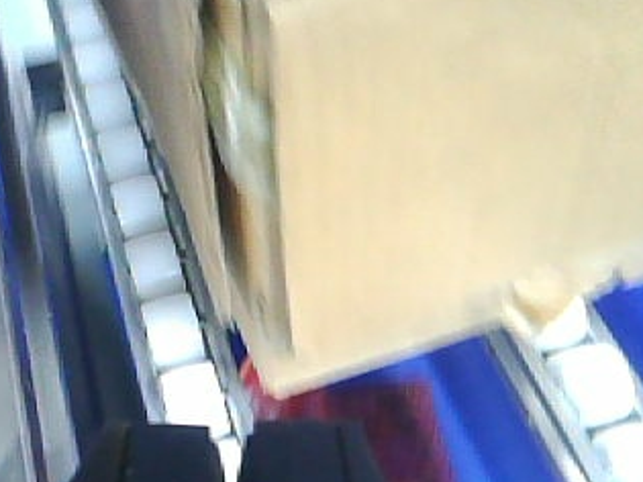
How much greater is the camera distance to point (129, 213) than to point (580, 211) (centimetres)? Roughly 17.9 centimeters.
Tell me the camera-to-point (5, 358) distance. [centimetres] Somewhere near 40.4 centimeters.
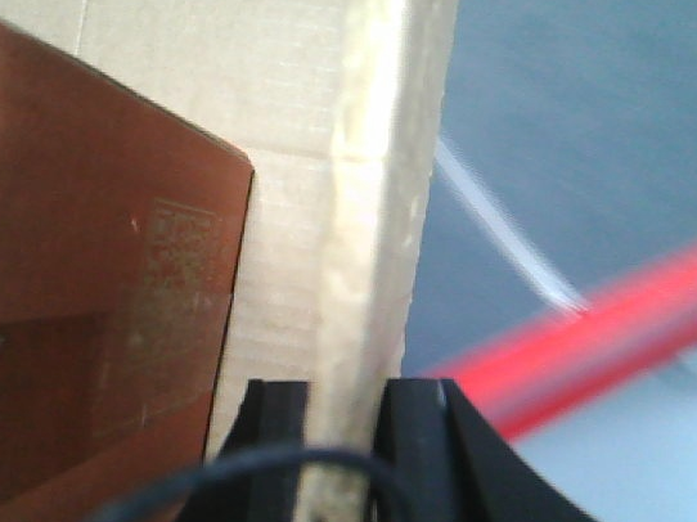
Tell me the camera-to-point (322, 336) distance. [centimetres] Somewhere near 9.2 centimeters.
